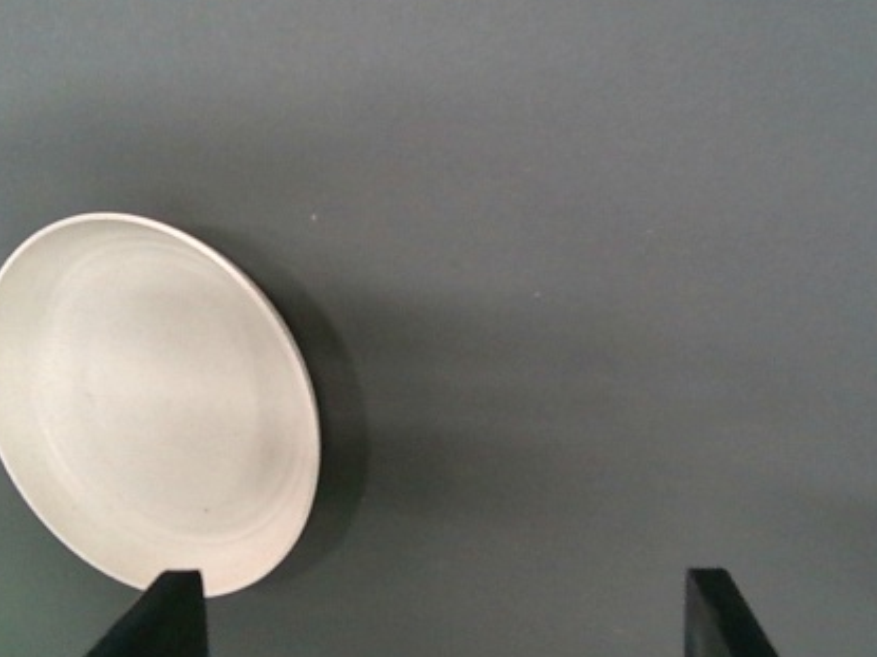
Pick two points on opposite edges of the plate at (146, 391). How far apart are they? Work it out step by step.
True size ≈ 19.5 cm
Edges: (6, 261), (290, 545)
Size in pixels = √((290 - 6)² + (545 - 261)²) = 402 px
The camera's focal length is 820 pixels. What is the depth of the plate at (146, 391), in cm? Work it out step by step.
Distance = focal length · true size / size in pixels = 820 · 19.5 / 402 = 39.8 cm
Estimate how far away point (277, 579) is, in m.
0.434
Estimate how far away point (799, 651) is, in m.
0.357
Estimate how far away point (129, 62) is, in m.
0.381
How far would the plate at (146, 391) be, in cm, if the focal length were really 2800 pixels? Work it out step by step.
Distance = focal length · true size / size in pixels = 2800 · 19.5 / 402 = 135.8 cm
